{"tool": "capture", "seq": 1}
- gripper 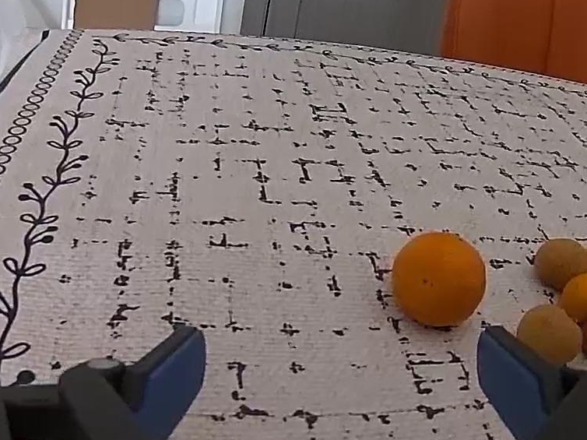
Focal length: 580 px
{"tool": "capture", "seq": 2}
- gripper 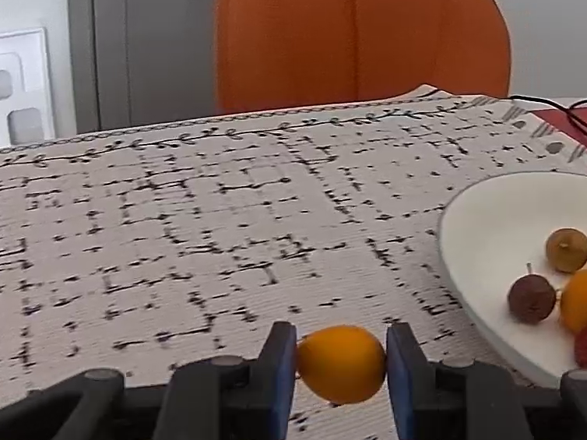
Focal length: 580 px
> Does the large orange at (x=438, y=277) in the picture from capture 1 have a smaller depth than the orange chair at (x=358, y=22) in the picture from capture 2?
Yes.
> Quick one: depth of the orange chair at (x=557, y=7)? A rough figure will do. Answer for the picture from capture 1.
Roughly 85 cm.
